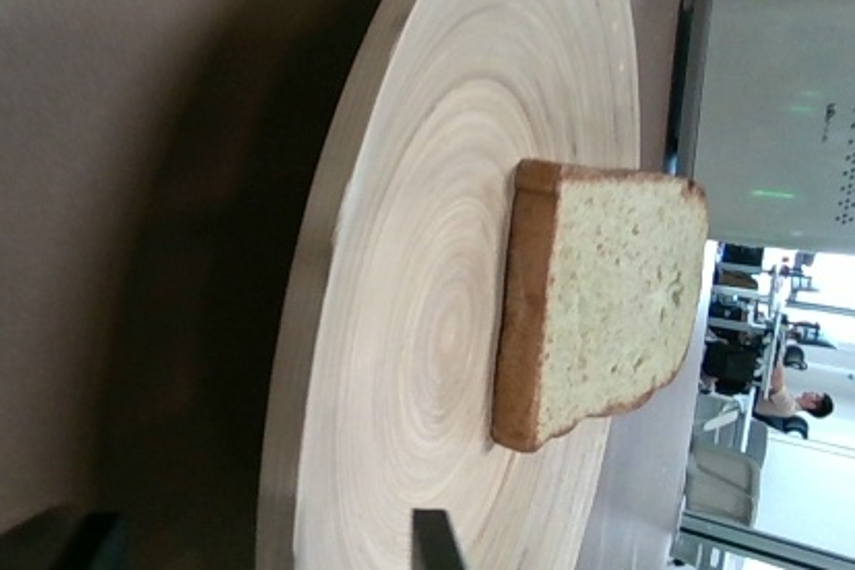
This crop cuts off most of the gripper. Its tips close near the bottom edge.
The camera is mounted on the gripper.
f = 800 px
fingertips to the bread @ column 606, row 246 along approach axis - 147 mm.
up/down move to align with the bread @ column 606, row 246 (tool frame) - 50 mm up.
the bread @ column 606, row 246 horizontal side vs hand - Right.
